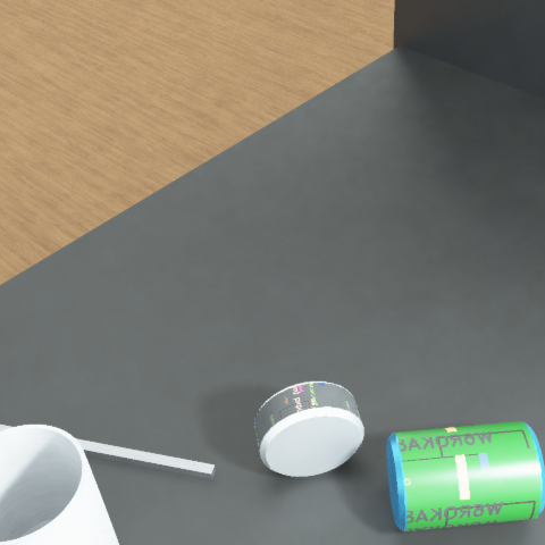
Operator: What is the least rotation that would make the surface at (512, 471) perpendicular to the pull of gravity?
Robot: 34°
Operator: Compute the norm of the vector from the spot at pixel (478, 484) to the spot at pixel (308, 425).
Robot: 13.5 cm
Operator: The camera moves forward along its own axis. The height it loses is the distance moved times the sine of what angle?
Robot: 42°
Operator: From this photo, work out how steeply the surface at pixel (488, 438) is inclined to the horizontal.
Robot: 10°
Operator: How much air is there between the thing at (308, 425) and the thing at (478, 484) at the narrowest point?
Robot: 2.1 cm
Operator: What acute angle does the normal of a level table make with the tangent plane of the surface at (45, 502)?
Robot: 0°
